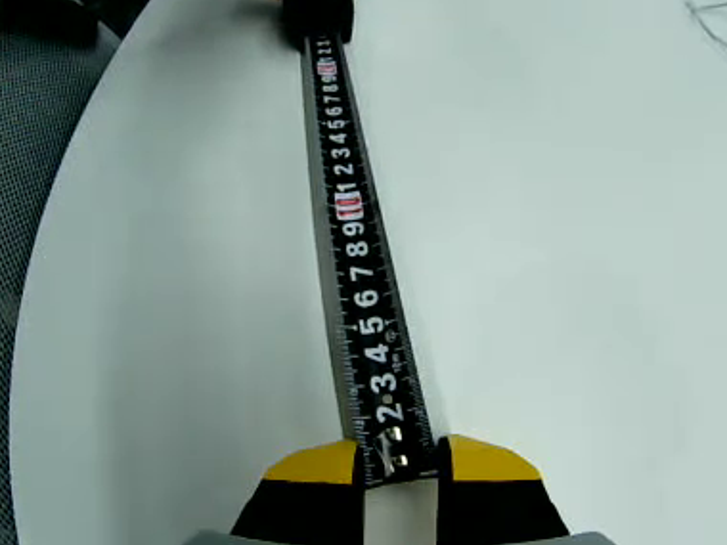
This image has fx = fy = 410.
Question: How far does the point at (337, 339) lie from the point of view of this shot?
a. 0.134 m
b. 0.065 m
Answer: a

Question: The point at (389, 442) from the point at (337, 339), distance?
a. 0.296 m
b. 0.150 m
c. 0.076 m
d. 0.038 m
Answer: d

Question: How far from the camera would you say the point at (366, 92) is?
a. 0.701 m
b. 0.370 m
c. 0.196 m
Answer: c

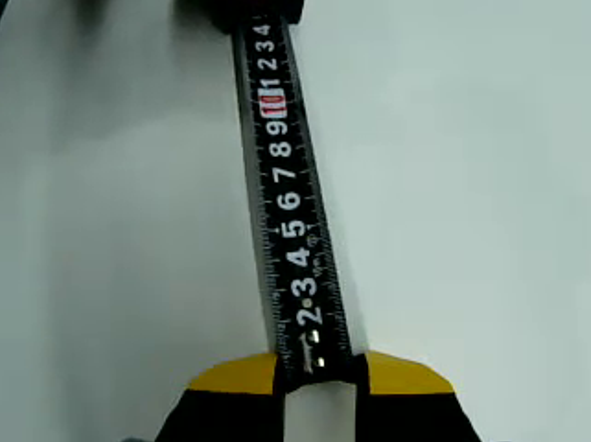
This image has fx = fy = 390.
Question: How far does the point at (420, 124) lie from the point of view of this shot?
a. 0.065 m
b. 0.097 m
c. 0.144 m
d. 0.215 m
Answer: c

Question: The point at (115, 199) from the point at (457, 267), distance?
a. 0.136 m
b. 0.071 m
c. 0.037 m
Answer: a

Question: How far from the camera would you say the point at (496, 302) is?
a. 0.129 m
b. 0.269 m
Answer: a

